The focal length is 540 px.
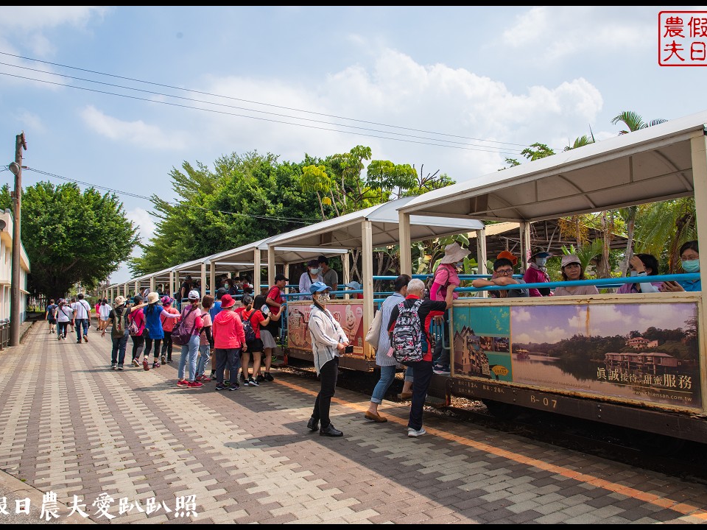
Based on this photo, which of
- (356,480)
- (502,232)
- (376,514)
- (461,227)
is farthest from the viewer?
(502,232)

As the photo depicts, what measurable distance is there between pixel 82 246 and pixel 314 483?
4188 centimetres

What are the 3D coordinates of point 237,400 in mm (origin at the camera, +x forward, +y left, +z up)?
(8623, 1855, -2172)

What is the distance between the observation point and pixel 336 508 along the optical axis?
4.14m

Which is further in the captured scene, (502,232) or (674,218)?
(502,232)

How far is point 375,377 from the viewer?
34.6 ft

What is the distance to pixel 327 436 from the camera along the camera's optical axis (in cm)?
629

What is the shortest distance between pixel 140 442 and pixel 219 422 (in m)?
1.11

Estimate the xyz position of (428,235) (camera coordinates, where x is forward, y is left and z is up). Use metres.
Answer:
(10.26, -1.43, 0.55)

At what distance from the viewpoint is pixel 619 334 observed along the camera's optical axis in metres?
4.87

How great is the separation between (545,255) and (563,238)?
13.7 metres

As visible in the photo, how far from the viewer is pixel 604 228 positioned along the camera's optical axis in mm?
15774

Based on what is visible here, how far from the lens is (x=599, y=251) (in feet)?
52.5

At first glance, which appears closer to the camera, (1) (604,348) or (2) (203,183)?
(1) (604,348)

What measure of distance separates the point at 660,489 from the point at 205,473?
12.8 ft

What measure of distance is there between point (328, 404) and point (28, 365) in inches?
449

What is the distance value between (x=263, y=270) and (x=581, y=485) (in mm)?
21603

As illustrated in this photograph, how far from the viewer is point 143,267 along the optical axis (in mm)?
50875

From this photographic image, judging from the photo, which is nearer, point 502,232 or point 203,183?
point 502,232

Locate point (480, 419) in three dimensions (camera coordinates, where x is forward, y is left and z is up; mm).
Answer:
(7055, -1654, -2019)

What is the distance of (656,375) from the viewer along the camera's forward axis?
4.60 meters

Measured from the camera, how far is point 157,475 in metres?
5.05

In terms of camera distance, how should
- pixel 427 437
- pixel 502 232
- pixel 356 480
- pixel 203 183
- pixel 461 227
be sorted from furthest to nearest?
1. pixel 203 183
2. pixel 502 232
3. pixel 461 227
4. pixel 427 437
5. pixel 356 480
